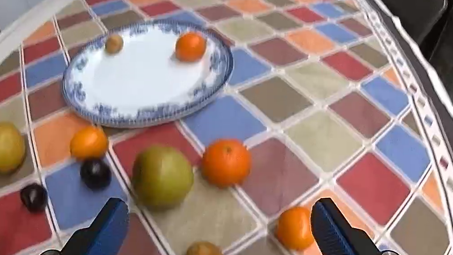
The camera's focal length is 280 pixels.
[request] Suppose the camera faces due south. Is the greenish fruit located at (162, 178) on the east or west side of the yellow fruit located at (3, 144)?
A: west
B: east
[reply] A
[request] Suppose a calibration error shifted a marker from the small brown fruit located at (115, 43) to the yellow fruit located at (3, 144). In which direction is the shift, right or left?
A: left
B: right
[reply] A
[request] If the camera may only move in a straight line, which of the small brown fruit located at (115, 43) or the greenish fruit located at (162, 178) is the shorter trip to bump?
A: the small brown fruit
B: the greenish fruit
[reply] B
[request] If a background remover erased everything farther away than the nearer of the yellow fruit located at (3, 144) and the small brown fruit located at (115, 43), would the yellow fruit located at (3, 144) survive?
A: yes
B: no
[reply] A
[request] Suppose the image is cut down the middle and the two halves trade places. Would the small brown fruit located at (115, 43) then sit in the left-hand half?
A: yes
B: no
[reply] B
